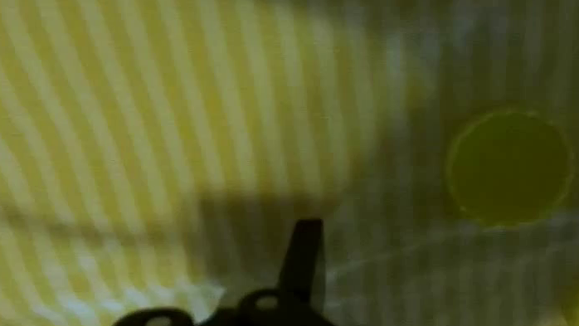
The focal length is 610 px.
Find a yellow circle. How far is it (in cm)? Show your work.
Location: (511, 153)
Endpoints: (446, 167), (572, 167)
Size in pixels = 572 - 446 = 126 px
Actual size ≈ 3.0 cm
Distance = focal length · actual size / size in pixels = 610 · 3.0 / 126 = 14.5 cm
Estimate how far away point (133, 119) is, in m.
0.15
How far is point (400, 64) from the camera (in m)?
0.14
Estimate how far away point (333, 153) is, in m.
0.15
